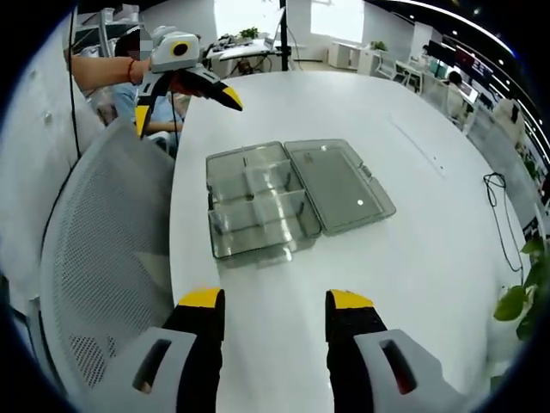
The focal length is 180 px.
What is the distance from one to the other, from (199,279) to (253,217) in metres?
0.103

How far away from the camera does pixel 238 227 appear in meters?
0.232

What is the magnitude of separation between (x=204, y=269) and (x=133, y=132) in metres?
0.271

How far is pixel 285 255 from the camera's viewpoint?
0.215m

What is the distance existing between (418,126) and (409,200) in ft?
1.301

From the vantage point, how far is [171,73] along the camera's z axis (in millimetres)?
195

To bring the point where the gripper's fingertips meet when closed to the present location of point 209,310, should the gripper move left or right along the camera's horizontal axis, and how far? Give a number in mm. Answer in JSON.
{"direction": "left", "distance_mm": 37}

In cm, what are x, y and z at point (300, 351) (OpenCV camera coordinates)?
(2.6, 15.2, 15.2)

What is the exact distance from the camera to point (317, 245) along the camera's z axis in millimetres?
221

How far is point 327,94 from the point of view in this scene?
0.487 metres

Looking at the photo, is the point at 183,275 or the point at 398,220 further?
the point at 398,220

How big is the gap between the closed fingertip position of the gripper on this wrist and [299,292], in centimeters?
7.5

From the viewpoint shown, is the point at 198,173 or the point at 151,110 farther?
the point at 198,173

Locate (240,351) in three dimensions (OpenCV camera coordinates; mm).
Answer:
(-39, 154, 153)

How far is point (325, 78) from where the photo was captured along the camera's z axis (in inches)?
23.45

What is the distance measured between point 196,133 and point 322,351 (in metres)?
0.466

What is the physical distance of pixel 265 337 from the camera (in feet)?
0.532

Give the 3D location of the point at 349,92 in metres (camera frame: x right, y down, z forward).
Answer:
(0.263, -0.422, 0.512)

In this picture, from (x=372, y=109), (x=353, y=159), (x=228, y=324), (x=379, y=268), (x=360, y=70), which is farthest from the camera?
(x=360, y=70)

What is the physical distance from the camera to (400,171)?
0.292 m

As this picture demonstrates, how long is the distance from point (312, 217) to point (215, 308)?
0.151 m

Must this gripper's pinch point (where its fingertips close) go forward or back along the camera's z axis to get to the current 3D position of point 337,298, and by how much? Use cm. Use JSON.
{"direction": "back", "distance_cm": 3.9}

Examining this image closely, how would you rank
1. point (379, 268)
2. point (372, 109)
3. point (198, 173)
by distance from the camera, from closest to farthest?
point (379, 268)
point (198, 173)
point (372, 109)

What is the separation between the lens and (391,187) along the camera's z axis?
27.0 cm

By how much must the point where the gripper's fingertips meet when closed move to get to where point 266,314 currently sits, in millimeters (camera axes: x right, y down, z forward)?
(-14, 52, 52)

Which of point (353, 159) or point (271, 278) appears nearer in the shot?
point (271, 278)

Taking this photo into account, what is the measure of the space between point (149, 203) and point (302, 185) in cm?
24.5
